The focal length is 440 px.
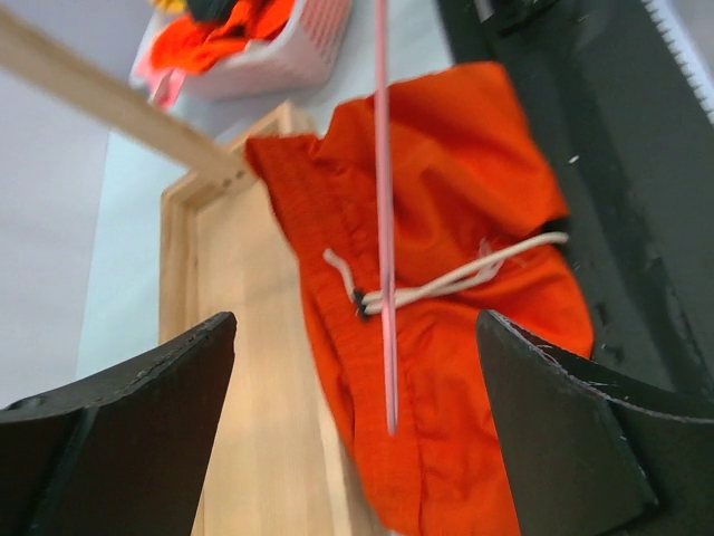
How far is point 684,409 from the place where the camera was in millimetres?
68

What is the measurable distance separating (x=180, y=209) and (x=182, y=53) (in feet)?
0.668

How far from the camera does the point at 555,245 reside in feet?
1.087

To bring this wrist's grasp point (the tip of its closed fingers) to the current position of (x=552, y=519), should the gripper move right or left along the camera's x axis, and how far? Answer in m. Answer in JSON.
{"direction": "right", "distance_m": 0.043}

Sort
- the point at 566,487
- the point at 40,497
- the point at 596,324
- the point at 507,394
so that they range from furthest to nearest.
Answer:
the point at 596,324, the point at 507,394, the point at 566,487, the point at 40,497

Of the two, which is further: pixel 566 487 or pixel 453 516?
pixel 453 516

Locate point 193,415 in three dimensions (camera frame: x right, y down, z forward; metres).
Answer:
(-0.043, 0.037, 0.112)

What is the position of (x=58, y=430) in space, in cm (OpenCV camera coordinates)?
(-4.4, 2.3, 6.3)

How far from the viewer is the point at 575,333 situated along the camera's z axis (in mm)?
298

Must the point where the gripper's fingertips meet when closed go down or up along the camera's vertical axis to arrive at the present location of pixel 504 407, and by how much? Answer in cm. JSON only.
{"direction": "down", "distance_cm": 2.0}

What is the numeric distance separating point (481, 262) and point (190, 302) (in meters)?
0.392

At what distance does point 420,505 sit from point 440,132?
0.907 feet

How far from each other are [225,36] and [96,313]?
49.2 cm

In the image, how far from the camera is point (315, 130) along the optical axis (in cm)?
52.0

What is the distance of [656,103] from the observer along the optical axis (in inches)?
12.55

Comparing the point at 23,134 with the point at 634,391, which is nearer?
the point at 634,391

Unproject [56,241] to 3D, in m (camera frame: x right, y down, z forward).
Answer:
(-0.527, -0.052, 0.746)

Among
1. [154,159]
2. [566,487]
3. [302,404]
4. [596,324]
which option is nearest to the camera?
[566,487]

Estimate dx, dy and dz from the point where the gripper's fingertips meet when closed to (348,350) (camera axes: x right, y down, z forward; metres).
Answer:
(-0.008, 0.043, 0.189)

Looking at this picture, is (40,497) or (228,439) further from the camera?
(228,439)

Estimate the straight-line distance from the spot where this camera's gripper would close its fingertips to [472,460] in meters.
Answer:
0.191

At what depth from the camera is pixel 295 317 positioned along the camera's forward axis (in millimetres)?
461

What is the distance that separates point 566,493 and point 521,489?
0.088ft

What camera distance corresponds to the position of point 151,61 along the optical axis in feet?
1.924

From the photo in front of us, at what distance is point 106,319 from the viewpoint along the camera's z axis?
68.8cm

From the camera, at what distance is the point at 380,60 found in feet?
1.578

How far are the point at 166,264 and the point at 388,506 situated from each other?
39.9cm
